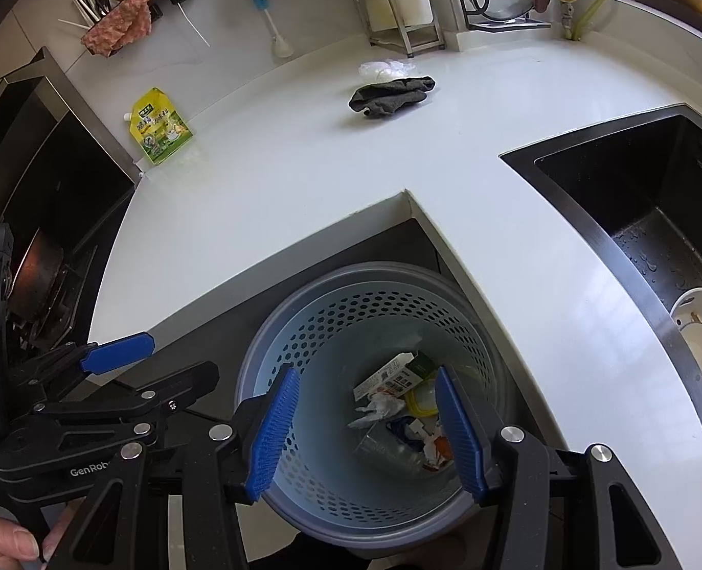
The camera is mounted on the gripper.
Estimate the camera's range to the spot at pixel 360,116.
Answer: 37.5 centimeters
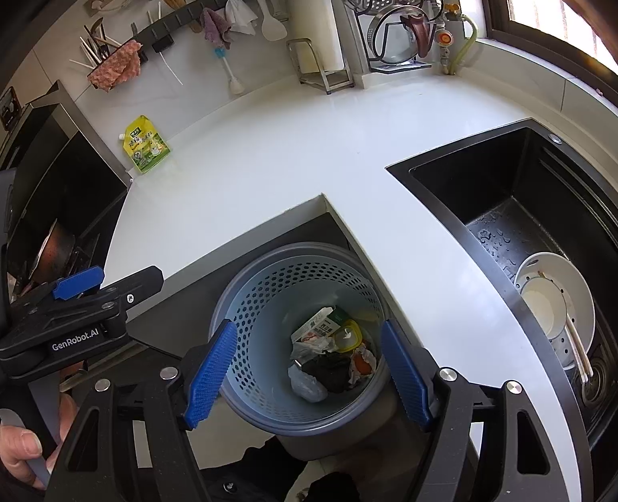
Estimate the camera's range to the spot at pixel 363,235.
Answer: 26.4 centimeters
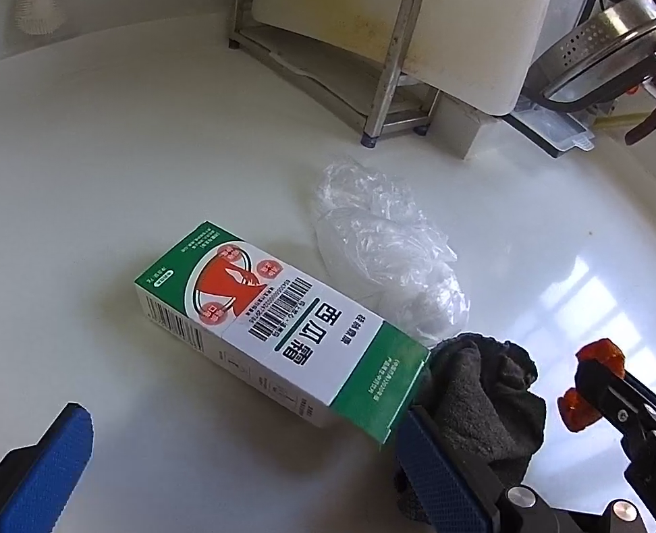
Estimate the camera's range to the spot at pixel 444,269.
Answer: 20.2 centimeters
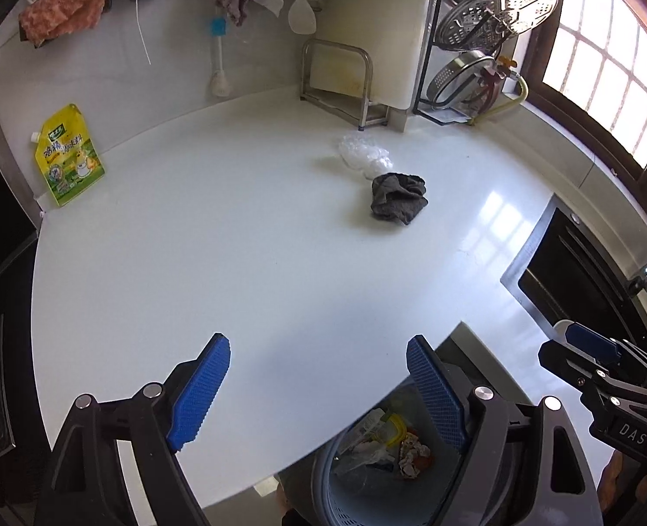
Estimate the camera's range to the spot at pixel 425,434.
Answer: 41.7 centimeters
